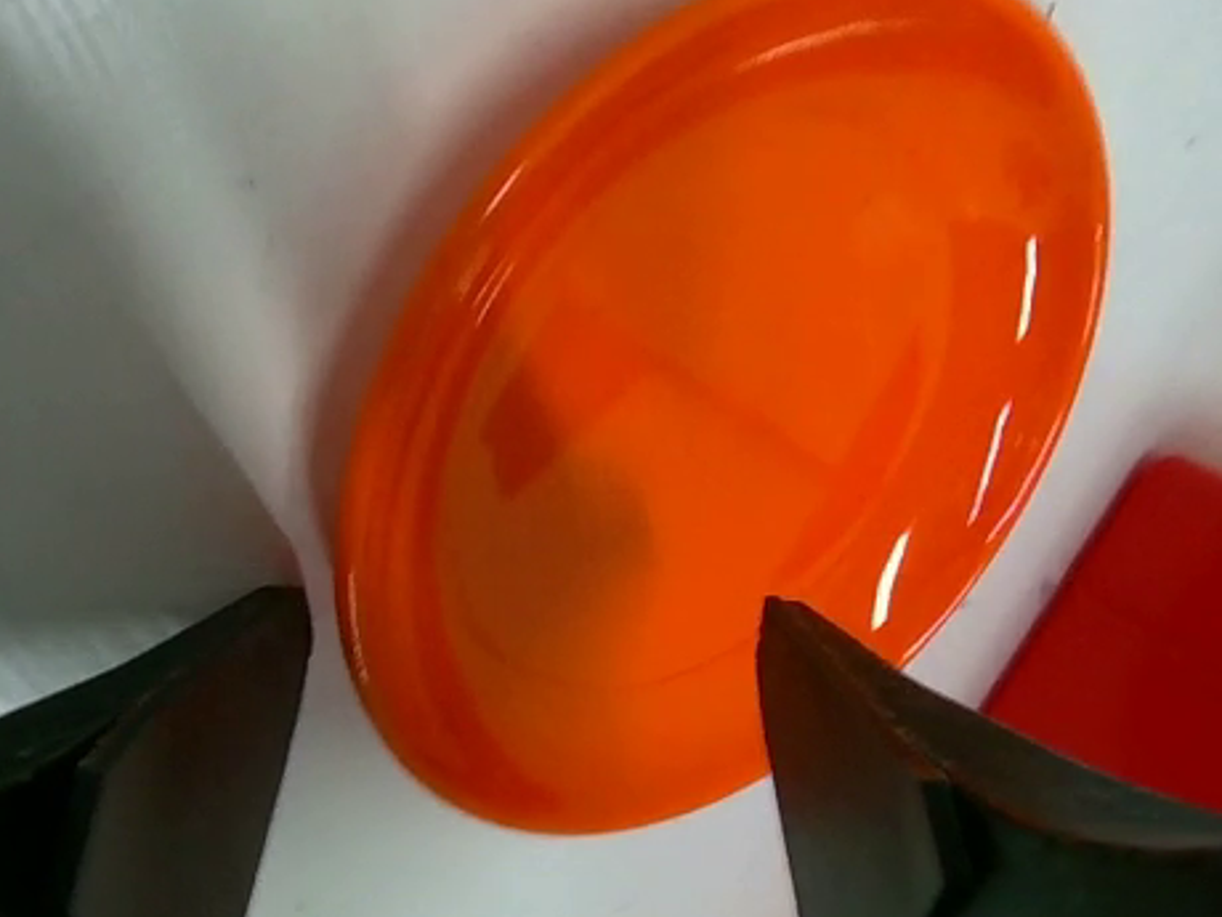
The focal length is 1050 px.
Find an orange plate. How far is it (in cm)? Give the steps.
Pixel: (750, 336)
Opposite edges: (418, 772), (1029, 8)
Apparent size = sqrt((1029 - 418)**2 + (772 - 8)**2) = 978 px
Physical size ~ 14.5 cm
Depth = focal length * physical size / apparent size = 1050 * 14.5 / 978 = 15.6 cm
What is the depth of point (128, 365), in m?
0.119
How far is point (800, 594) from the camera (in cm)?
20.5
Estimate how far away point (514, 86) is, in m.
0.127
